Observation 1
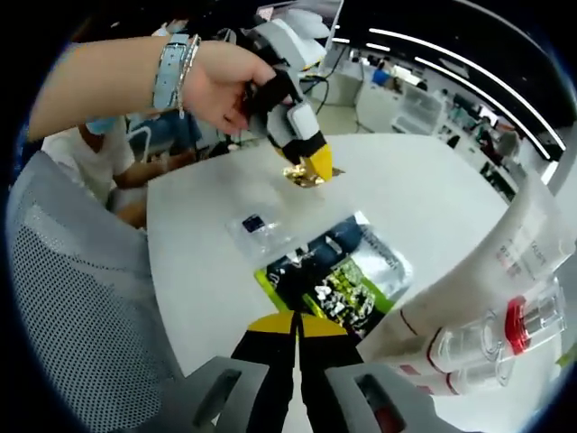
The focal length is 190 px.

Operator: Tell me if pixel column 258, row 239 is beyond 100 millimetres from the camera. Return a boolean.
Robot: True
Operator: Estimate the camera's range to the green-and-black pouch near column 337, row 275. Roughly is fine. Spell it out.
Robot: One hundred ninety-one millimetres
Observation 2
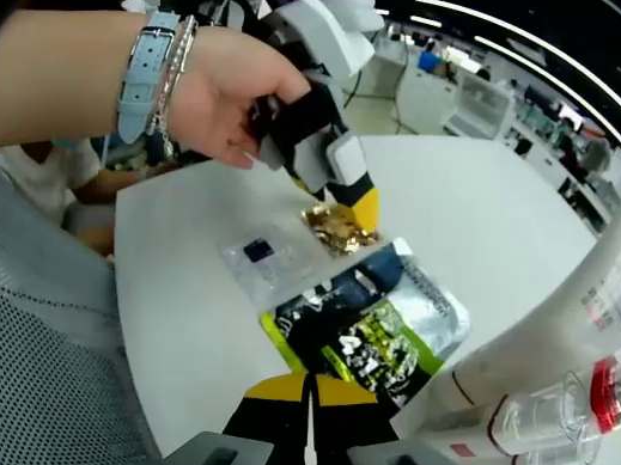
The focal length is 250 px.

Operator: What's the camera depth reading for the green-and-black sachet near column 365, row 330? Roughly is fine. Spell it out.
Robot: One hundred seventy-eight millimetres
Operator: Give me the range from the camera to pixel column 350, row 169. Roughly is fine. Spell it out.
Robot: One hundred fifty-two millimetres
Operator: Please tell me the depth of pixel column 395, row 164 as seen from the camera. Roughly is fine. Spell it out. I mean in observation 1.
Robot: Three hundred eighty-five millimetres
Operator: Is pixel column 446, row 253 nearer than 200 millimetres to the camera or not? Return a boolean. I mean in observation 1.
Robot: False
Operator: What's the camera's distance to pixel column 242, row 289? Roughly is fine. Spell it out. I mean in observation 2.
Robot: One hundred ninety-two millimetres
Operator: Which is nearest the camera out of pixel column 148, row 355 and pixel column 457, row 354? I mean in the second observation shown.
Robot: Pixel column 148, row 355
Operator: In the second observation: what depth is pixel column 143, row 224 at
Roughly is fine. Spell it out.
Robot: Two hundred twenty-five millimetres
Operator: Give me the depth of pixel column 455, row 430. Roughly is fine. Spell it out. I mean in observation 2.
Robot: Eighty-eight millimetres
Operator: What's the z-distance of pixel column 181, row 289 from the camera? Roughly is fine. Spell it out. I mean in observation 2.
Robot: One hundred eighty-four millimetres
